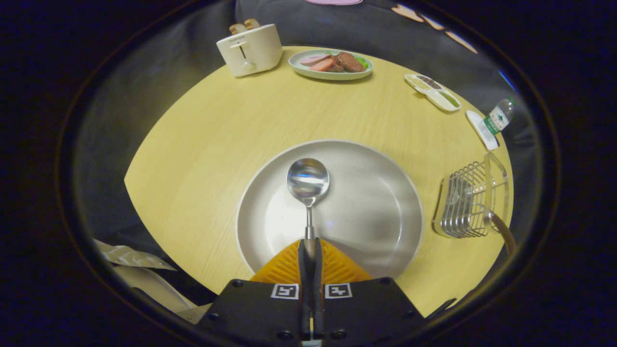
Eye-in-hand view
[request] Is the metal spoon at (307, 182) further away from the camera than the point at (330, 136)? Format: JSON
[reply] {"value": false}
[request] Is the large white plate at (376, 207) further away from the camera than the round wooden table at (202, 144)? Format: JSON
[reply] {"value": false}
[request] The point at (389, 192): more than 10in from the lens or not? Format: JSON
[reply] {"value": false}
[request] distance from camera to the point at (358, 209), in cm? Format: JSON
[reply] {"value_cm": 18.2}
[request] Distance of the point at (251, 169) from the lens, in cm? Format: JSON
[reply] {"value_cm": 21.4}
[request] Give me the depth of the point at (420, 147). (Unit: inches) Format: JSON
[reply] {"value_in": 8.6}
